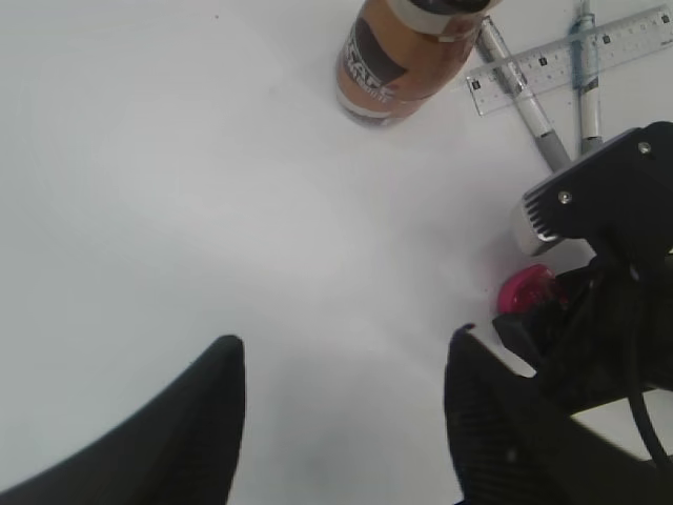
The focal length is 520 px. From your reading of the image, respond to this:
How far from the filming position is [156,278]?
0.298 meters

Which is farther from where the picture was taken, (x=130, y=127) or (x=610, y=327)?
(x=130, y=127)

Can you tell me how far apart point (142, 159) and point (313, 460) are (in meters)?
0.204

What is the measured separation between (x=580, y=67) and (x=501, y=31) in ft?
0.194

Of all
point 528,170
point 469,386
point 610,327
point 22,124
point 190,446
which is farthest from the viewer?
point 528,170

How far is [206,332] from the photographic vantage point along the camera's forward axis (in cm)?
30.2

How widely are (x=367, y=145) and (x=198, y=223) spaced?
0.114 metres

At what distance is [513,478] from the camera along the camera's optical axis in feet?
0.266

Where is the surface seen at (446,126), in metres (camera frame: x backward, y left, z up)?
(-0.334, -0.070, 0.070)

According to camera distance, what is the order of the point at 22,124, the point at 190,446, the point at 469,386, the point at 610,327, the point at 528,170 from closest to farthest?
the point at 190,446 → the point at 469,386 → the point at 610,327 → the point at 22,124 → the point at 528,170

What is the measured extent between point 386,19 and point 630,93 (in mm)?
224

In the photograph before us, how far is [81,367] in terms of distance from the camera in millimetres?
289

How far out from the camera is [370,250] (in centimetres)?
32.2

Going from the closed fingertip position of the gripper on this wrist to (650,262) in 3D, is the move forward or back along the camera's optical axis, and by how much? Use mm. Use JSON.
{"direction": "forward", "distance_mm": 74}

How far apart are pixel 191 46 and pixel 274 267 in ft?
0.457

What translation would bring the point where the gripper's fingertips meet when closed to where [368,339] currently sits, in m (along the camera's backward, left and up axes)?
(-0.199, -0.017, -0.033)

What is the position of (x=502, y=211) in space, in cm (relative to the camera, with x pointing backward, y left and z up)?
(-33.9, -10.8, 1.5)

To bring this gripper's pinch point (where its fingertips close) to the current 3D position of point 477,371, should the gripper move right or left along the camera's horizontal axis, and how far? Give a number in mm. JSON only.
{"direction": "right", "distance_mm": 24}

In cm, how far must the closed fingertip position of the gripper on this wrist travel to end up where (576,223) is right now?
13.7

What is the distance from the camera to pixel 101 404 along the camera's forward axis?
0.953 ft

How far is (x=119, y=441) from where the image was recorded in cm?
7.7

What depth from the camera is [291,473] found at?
30.8 cm

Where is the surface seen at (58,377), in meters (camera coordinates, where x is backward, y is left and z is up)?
(-0.287, 0.153, -0.078)

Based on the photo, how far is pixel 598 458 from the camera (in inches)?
2.84

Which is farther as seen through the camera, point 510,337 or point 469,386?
point 510,337

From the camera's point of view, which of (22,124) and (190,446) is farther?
(22,124)

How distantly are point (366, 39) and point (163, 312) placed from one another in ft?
0.609
